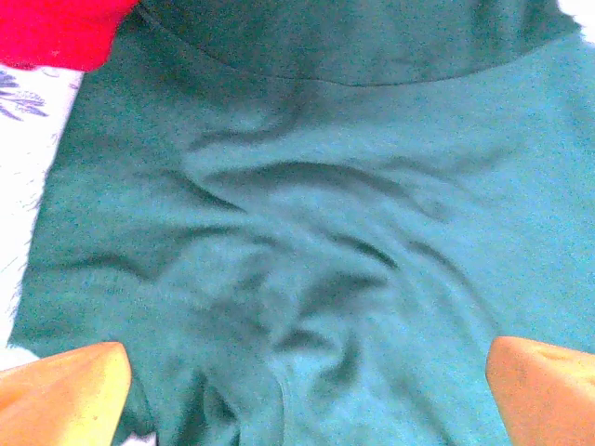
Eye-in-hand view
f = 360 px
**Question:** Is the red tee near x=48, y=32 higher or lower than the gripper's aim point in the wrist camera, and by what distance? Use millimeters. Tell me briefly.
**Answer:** Approximately 76 mm up.

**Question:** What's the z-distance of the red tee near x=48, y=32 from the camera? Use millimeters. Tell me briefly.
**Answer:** 100 mm, roughly.

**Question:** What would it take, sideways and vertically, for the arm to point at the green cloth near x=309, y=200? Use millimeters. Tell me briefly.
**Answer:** About 2 mm right and 2 mm up.

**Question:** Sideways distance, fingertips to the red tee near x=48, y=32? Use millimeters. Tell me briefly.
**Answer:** About 72 mm left.

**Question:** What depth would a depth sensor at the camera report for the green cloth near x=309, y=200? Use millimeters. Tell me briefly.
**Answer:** Around 184 mm.

